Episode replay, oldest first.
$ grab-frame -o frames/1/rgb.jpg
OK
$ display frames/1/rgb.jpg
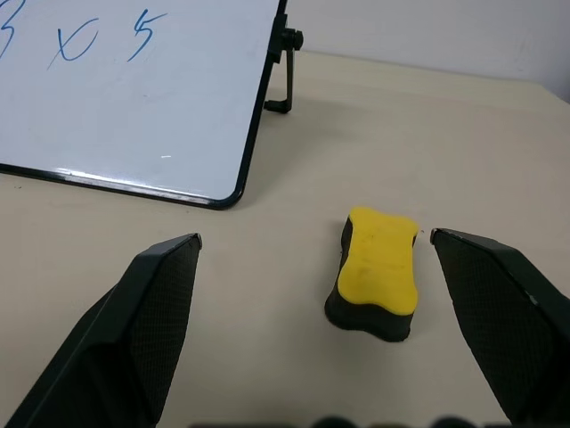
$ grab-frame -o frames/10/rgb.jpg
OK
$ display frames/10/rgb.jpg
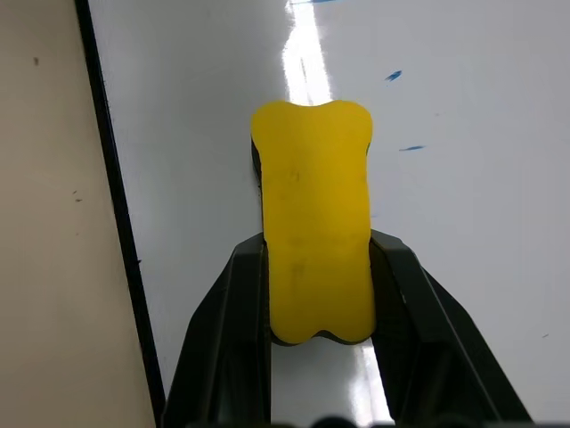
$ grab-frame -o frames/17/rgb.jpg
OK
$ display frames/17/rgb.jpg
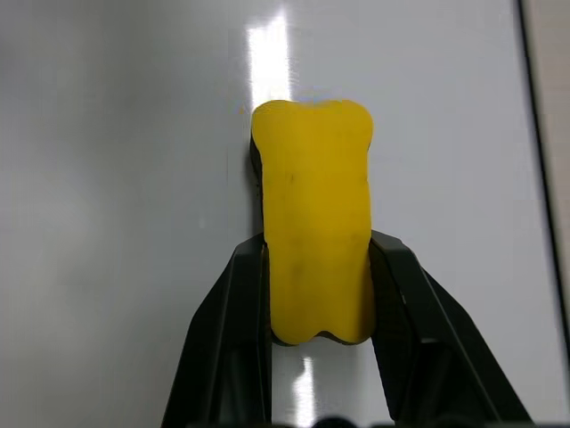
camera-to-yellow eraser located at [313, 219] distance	9 centimeters
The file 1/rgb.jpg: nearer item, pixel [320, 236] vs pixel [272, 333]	pixel [272, 333]
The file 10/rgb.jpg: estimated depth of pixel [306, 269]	9 centimeters
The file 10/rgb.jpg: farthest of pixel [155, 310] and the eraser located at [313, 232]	pixel [155, 310]
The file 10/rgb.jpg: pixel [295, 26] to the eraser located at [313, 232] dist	8 centimeters
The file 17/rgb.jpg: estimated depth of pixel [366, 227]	9 centimeters
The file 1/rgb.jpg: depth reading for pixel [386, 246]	19 centimeters
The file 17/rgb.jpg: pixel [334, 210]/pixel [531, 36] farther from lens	pixel [531, 36]
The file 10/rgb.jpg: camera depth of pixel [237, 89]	12 centimeters
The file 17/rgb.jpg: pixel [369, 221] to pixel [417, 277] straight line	2 centimeters
